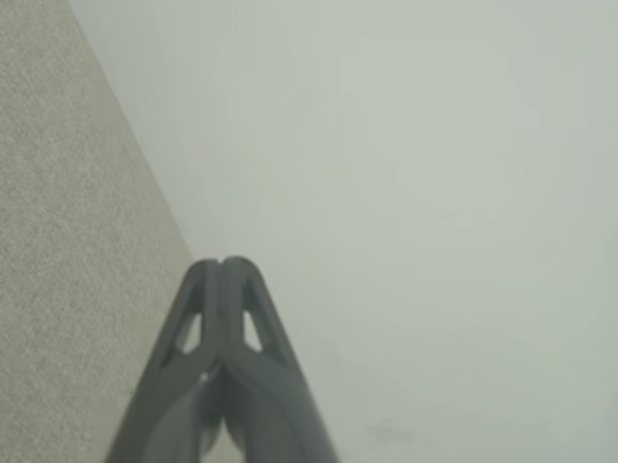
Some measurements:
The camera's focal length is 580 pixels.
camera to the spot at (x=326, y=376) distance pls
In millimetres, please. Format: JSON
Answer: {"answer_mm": 838}
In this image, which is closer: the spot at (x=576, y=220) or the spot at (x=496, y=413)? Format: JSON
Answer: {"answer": "spot at (x=576, y=220)"}
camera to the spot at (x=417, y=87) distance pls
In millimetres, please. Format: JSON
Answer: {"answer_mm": 611}
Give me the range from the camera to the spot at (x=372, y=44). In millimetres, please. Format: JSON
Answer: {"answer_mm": 583}
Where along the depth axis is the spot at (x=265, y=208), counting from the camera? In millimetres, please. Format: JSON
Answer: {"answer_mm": 683}
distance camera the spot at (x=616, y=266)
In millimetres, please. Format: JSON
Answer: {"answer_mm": 747}
